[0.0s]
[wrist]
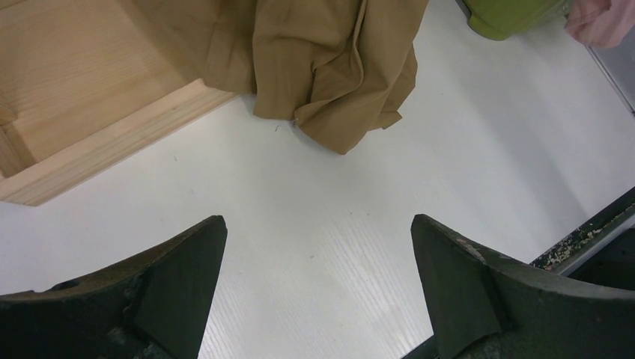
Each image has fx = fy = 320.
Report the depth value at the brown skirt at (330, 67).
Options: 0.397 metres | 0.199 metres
0.397 metres

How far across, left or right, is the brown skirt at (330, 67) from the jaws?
0.014 metres right

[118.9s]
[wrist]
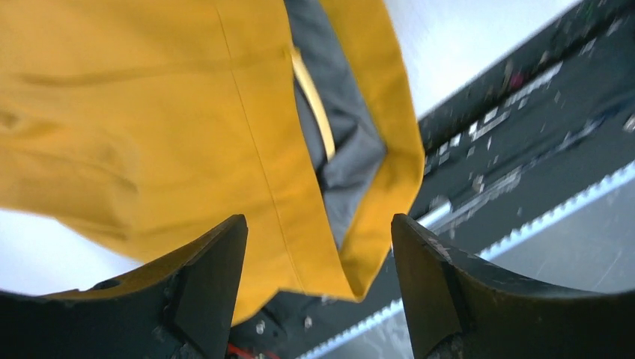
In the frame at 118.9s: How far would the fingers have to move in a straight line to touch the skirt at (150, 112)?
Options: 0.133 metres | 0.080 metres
0.133 metres

